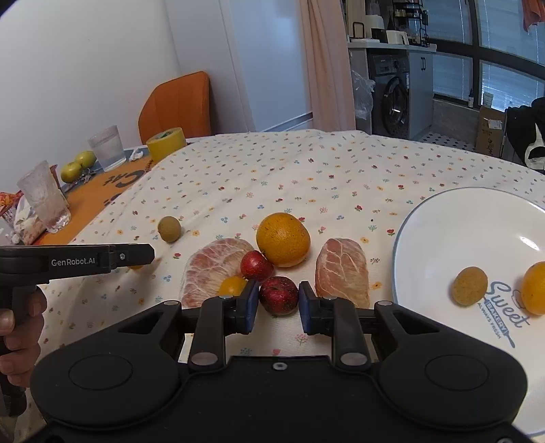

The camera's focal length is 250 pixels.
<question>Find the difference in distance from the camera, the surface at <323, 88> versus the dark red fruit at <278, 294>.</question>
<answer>34.3 inches</answer>
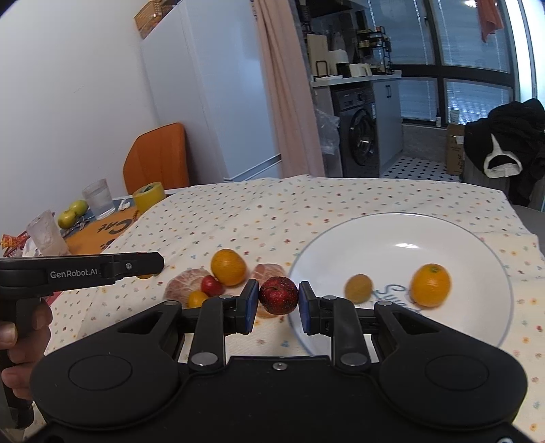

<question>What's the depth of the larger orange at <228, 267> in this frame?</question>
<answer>10.6 inches</answer>
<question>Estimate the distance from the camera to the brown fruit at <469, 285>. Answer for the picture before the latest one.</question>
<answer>5.0 inches</answer>
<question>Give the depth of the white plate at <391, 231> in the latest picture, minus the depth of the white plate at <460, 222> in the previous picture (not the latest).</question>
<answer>3.7 inches</answer>
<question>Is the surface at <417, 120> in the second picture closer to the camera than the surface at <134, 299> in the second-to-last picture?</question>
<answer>Nope</answer>
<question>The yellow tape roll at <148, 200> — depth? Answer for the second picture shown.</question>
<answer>21.0 inches</answer>
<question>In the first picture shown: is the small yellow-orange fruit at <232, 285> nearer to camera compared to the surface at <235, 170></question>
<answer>Yep</answer>
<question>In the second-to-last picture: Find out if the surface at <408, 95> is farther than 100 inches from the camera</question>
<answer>Nope</answer>
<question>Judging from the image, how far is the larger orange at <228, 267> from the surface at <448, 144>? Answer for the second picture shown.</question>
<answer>92.7 inches</answer>
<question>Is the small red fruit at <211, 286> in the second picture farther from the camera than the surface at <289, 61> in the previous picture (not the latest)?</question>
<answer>Nope</answer>
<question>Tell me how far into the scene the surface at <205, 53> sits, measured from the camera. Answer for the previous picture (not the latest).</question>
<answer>33.6 inches</answer>
